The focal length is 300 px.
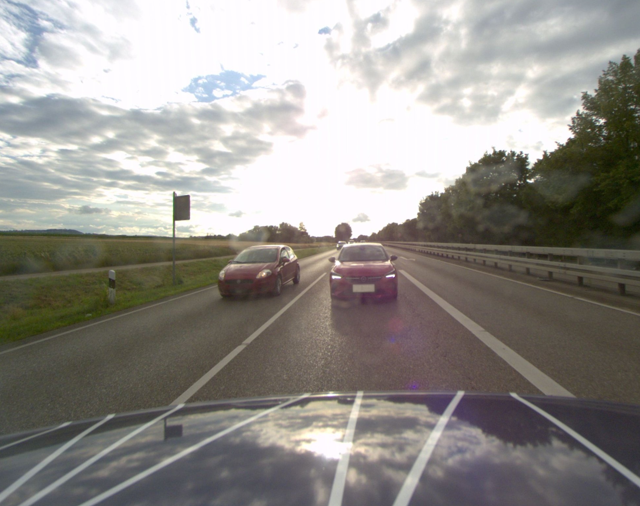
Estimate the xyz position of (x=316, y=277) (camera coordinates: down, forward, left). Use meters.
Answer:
(1.11, 13.98, 0.00)

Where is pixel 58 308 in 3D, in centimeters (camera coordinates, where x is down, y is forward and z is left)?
(163, 1031, 772)

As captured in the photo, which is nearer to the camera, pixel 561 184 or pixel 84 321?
pixel 84 321

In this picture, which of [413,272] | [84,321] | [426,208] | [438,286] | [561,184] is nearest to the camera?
[84,321]

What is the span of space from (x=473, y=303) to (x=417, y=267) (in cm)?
936

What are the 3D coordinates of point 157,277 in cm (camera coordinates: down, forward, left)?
(111, 1537, 746)

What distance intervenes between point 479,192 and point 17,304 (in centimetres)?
4133

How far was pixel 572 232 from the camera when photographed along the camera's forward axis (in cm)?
2289

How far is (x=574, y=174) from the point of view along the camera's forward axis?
1904cm

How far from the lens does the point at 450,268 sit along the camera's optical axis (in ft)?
49.4

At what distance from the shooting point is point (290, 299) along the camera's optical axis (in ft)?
29.1

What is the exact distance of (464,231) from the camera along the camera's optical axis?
50.8 metres

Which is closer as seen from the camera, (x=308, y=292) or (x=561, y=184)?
(x=308, y=292)

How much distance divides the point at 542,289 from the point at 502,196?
1210 inches

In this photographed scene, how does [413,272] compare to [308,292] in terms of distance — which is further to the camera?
[413,272]

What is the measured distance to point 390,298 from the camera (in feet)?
23.3

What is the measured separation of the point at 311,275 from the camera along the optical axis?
14688 mm

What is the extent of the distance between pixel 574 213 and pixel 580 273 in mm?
17145

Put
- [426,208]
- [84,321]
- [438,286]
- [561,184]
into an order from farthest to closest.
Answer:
1. [426,208]
2. [561,184]
3. [438,286]
4. [84,321]

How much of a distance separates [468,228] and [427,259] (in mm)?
32131

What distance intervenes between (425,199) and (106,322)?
71.9 metres

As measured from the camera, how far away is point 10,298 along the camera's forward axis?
32.8ft

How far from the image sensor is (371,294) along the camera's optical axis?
265 inches
